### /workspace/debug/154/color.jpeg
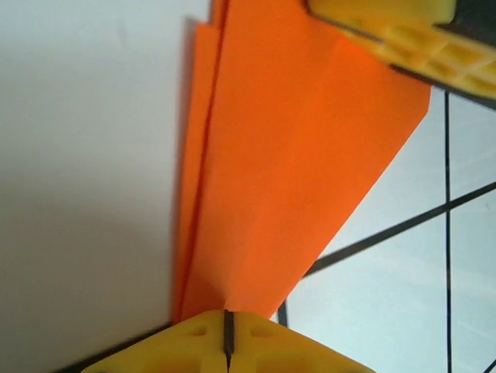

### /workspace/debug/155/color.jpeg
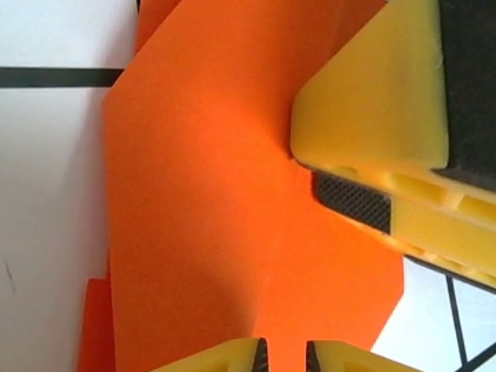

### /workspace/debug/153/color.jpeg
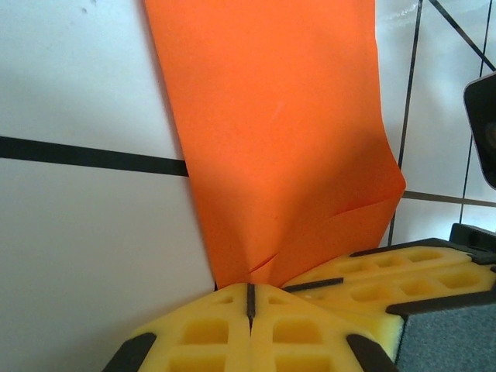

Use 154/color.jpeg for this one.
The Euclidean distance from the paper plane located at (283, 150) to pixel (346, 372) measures 0.057 m.
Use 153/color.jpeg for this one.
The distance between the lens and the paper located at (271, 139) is 0.096 m.
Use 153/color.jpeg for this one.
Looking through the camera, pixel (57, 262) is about 0.063 m away.
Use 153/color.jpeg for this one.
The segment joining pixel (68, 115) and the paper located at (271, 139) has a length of 0.056 m.
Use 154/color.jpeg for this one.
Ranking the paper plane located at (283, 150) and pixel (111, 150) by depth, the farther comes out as the paper plane located at (283, 150).
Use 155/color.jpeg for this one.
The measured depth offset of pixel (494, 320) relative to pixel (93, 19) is 0.085 m.
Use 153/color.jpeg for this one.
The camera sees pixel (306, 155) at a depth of 0.106 m.
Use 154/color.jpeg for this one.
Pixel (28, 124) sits 0.066 m from the camera.
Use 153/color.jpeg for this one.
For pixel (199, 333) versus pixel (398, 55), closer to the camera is pixel (199, 333).
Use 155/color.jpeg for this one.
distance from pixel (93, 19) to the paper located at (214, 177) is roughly 0.041 m
